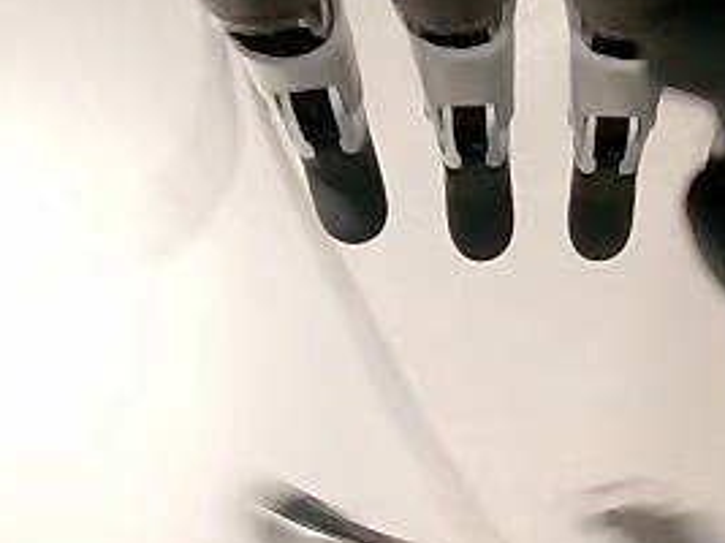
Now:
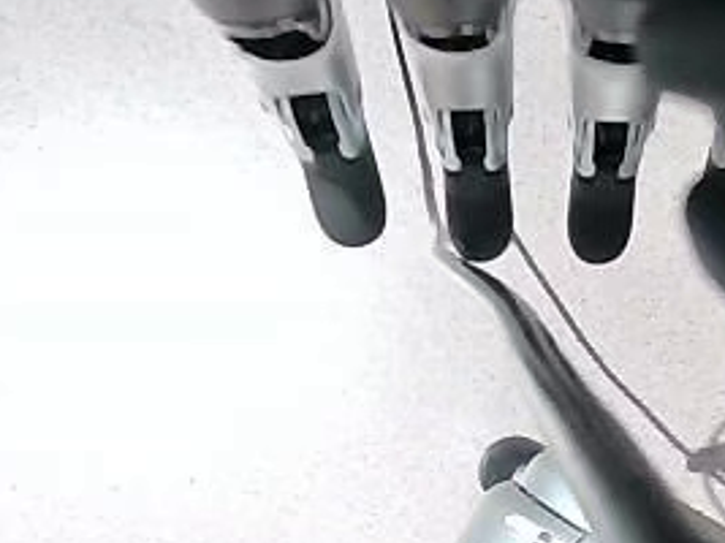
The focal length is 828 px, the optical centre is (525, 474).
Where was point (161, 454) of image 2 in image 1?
out of view
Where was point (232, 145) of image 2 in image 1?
[25, 208]
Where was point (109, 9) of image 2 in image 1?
out of view
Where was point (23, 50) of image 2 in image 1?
out of view
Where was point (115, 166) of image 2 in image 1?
out of view
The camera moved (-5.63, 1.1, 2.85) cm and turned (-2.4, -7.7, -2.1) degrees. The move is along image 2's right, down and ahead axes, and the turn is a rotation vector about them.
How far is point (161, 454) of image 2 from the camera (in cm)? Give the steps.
Match in image 1: out of view, so can't triangulate
Depth by eye ≈ 64.3 cm
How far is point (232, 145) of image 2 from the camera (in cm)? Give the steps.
Match in image 1: (25, 208)
Lens distortion: too large to triangulate
Depth by eye ≈ 64.8 cm
